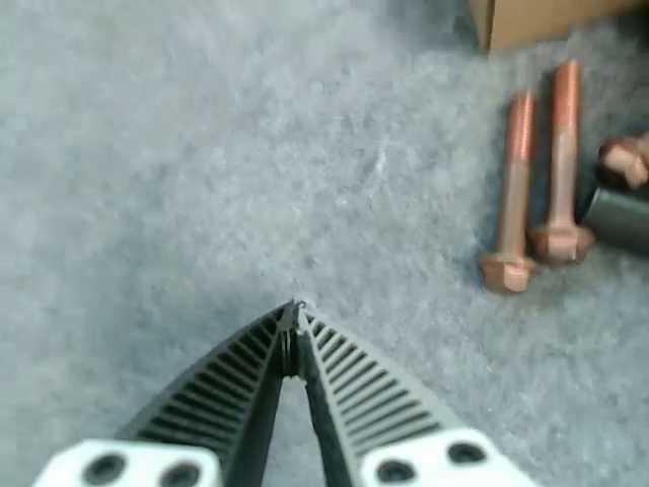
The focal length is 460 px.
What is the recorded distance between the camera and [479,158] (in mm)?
177

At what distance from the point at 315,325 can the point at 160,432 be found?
0.045 meters

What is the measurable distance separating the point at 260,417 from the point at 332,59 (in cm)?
16.1

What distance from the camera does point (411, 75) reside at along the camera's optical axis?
19.2 centimetres

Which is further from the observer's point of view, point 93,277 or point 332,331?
point 93,277

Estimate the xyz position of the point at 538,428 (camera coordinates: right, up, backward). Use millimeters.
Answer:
(72, -62, -154)

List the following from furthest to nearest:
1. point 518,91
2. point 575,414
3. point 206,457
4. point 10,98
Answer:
point 10,98, point 518,91, point 575,414, point 206,457

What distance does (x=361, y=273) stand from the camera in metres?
0.182

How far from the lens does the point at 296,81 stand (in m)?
0.208

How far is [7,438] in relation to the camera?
218 mm

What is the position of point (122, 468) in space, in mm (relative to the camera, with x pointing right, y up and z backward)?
(-31, -35, -72)

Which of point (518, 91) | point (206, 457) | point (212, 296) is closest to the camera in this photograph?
point (206, 457)

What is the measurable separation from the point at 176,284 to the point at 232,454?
139 mm

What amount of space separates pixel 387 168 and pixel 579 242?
0.075m

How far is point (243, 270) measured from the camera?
7.78 inches

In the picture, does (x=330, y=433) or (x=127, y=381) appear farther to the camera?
(x=127, y=381)

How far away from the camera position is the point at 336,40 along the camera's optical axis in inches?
8.09

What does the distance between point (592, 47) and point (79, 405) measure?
261 mm

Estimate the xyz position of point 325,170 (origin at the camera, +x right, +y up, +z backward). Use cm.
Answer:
(0.1, 3.1, -19.5)

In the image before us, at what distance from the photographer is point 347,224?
187 mm

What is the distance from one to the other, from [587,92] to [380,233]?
9.2 centimetres

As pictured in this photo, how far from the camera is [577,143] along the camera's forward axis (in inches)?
6.35

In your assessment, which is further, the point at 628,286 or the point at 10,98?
the point at 10,98
